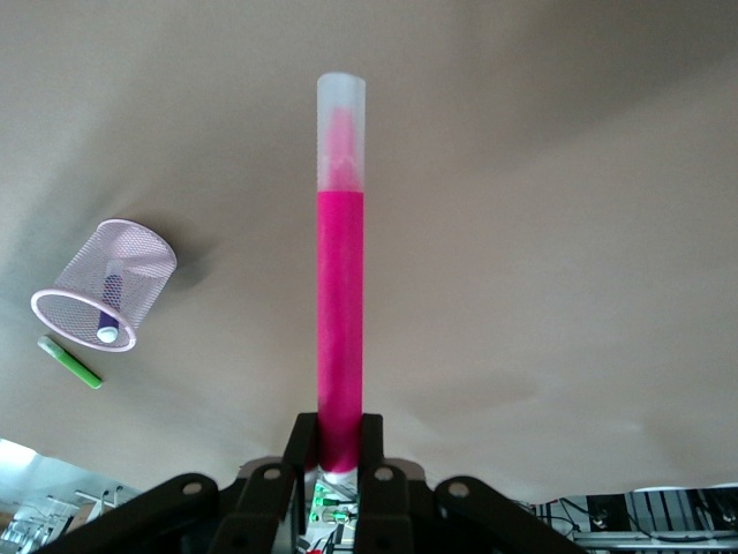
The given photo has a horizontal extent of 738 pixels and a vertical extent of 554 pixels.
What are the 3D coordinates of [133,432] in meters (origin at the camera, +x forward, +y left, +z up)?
(0.913, 0.493, -0.317)

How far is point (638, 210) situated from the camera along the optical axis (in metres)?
0.328

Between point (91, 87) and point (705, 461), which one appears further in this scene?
point (705, 461)

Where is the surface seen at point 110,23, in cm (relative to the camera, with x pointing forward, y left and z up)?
(29.0, 17.2, 16.7)

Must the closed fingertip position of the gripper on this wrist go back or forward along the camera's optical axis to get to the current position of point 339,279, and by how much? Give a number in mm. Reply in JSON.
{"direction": "back", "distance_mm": 25}

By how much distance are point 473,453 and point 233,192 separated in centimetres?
55.1

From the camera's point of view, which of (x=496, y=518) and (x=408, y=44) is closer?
(x=496, y=518)

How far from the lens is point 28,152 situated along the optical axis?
0.385m

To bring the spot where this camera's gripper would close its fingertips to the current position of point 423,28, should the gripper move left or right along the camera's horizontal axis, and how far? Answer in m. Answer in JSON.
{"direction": "right", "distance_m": 0.041}

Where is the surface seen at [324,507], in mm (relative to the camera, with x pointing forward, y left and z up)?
(903, 96, -465)

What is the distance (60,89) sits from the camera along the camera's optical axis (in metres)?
0.333

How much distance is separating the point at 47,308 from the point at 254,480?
38.4cm

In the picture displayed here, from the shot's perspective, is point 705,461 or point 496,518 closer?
point 496,518

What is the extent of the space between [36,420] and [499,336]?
3.347 ft

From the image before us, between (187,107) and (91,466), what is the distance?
122.3 centimetres

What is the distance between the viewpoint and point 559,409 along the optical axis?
0.557 m

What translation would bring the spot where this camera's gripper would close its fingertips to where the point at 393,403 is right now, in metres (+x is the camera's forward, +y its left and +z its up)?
(0.457, -0.041, -0.114)

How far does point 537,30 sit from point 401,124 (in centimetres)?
9.9

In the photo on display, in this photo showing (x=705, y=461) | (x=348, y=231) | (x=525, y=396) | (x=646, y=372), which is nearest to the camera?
(x=348, y=231)

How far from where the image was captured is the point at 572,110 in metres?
0.282

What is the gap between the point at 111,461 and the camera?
3.641 ft

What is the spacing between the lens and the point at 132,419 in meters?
0.854

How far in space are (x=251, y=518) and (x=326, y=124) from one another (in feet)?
0.351

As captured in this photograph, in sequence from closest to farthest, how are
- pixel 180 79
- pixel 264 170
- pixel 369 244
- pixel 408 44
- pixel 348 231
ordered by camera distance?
pixel 348 231, pixel 408 44, pixel 180 79, pixel 264 170, pixel 369 244

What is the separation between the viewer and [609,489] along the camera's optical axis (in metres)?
0.727

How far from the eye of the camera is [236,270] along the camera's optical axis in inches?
17.99

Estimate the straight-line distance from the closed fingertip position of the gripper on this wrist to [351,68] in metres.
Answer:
0.230
